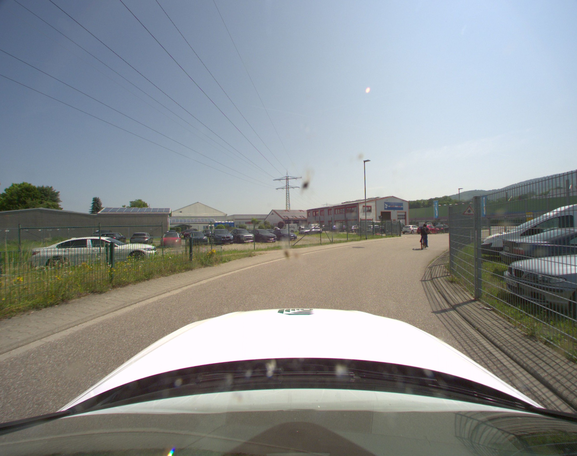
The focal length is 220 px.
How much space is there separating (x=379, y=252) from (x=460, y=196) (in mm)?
35788

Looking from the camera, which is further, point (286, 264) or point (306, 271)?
point (286, 264)

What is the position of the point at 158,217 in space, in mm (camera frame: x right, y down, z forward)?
(-24386, -1687, 39352)

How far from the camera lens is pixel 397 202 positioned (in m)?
58.7

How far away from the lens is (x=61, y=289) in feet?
14.3

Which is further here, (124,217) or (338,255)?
(124,217)

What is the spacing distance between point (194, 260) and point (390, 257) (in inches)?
343

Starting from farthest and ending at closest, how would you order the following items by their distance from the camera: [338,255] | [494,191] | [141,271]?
[338,255] > [141,271] > [494,191]

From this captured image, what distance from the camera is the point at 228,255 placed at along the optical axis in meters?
10.8

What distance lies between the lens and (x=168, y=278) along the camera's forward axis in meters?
6.10

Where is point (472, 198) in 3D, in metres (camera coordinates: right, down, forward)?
(3.70, -0.57, 4.44)

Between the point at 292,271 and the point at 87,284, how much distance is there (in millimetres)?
5272

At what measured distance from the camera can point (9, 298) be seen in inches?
146

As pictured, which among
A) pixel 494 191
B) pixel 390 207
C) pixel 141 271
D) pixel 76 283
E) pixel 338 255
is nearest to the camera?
pixel 494 191

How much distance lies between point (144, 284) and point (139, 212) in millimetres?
40828

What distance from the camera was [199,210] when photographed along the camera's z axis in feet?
255

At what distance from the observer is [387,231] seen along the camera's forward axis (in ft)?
85.7

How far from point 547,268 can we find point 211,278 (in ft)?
22.0

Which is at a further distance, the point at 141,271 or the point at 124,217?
the point at 124,217

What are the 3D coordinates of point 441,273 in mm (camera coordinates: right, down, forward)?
(4644, 1448, 6726)

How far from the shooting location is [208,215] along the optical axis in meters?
79.4

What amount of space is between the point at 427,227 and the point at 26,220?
167ft

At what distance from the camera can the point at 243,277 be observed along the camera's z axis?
21.2 ft
